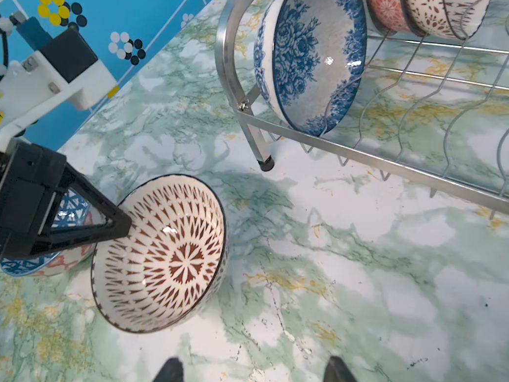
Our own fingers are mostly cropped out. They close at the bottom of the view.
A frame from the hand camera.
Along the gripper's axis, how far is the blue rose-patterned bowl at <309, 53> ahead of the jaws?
Roughly 26.7 centimetres
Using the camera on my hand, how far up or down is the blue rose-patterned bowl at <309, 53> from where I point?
Up by 5.5 centimetres
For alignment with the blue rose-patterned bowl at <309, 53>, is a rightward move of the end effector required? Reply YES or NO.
YES
